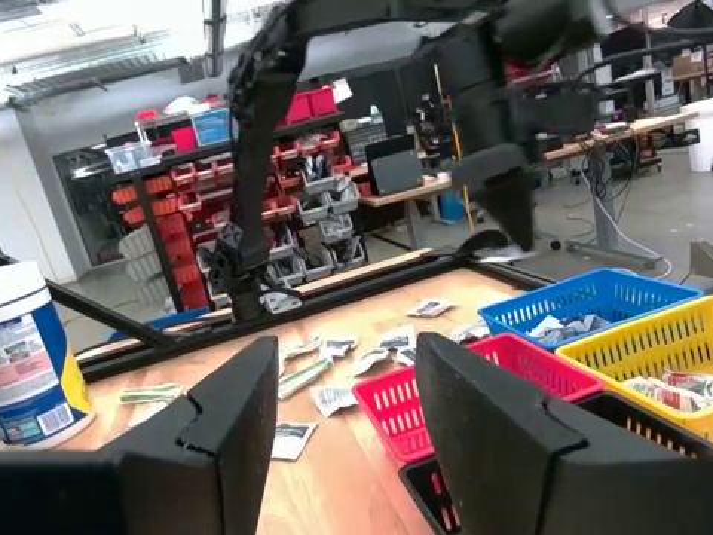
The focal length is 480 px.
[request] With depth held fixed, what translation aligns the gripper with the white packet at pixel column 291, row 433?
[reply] 1.8 cm to the left and 25.0 cm down.
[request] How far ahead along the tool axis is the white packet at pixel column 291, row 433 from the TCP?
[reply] Close to 27.8 cm.
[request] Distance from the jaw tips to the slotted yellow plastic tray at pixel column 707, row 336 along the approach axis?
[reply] About 25.1 cm, forward only.
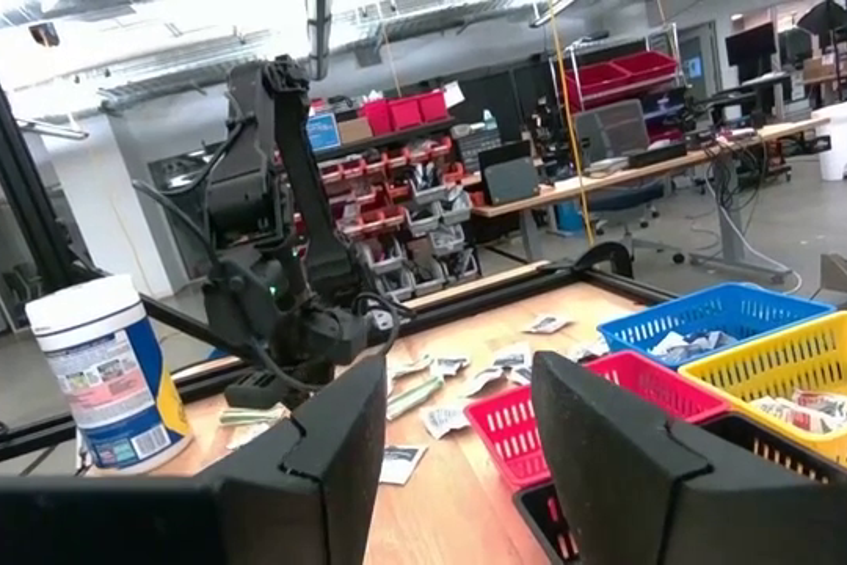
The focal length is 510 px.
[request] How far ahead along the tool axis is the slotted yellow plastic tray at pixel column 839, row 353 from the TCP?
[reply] Close to 25.1 cm.
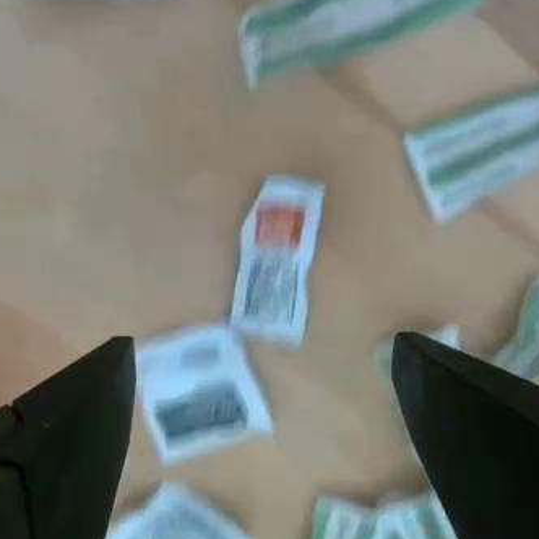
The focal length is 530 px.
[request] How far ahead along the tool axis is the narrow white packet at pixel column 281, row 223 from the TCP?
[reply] Close to 9.4 cm.
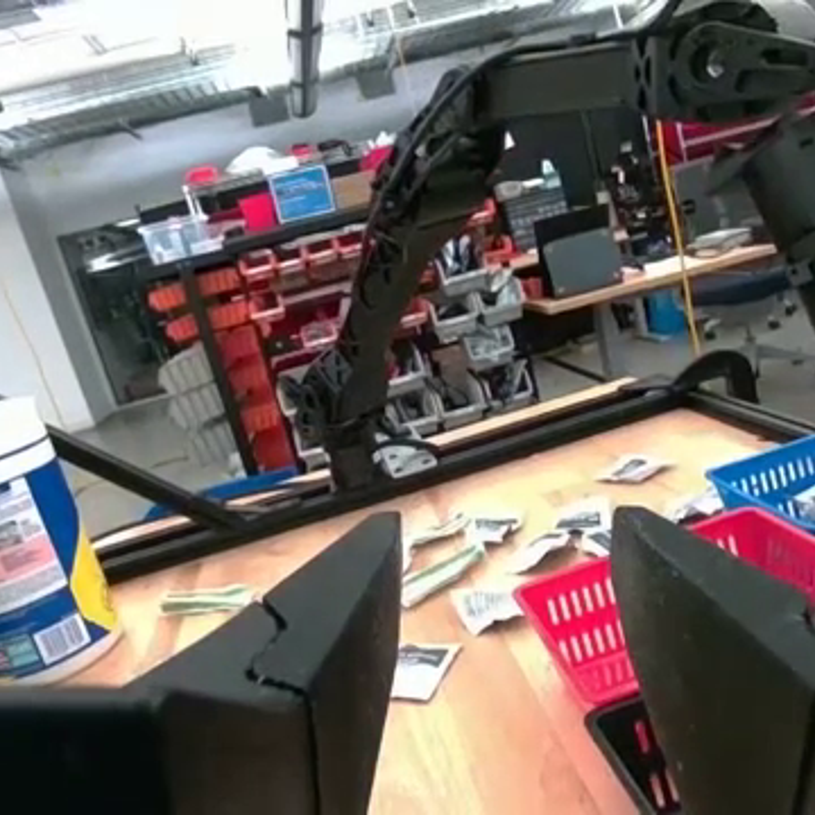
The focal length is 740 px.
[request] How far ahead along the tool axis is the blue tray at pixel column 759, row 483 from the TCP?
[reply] Close to 34.5 cm.
